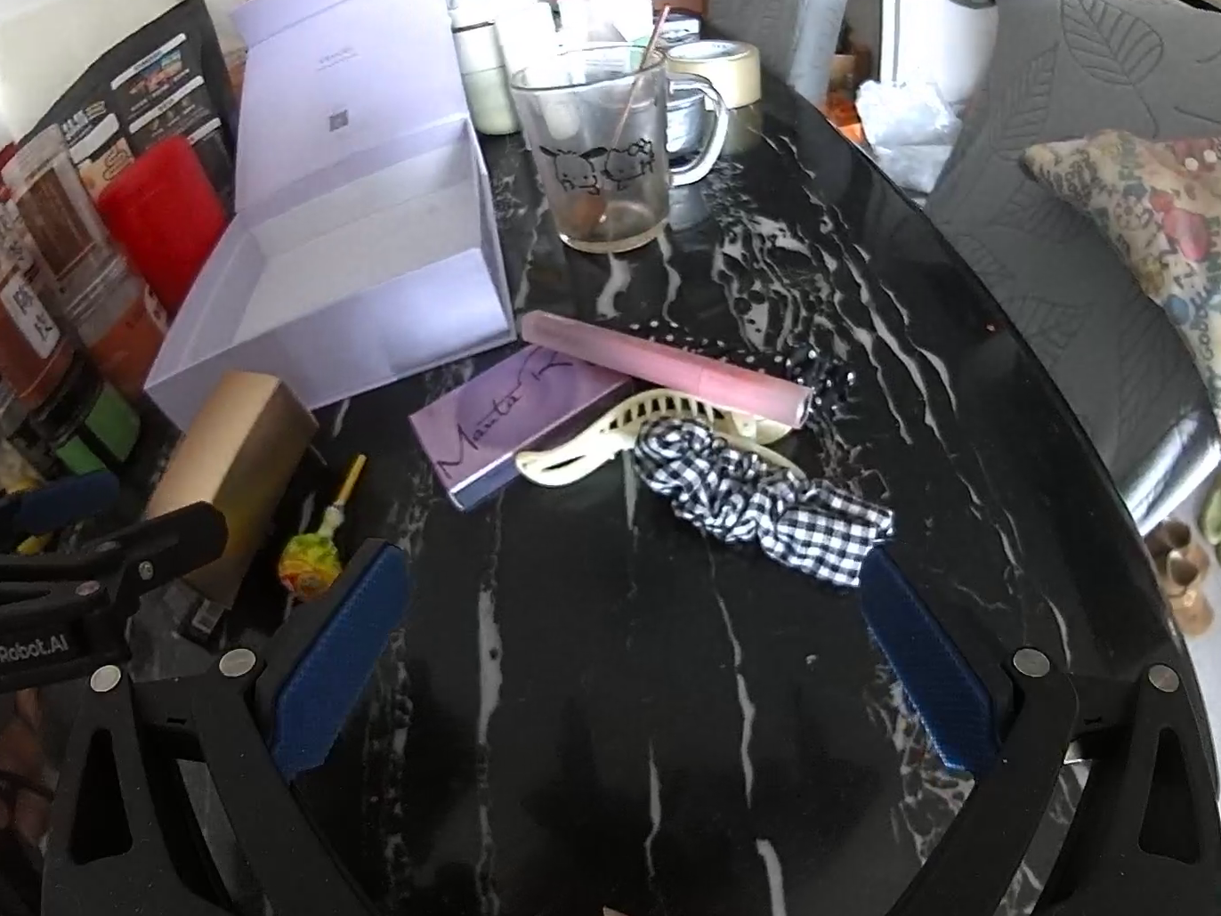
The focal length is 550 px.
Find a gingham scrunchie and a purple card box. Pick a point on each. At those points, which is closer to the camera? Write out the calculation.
Gingham scrunchie: pixel (727, 491), depth ≈ 17.7 cm
Purple card box: pixel (514, 403), depth ≈ 22.9 cm
Comparison: 17.7 < 22.9
Answer: gingham scrunchie
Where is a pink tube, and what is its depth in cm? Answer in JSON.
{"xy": [747, 391], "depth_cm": 19.2}
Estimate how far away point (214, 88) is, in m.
0.344
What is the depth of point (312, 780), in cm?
13.7
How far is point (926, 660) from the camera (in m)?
0.074
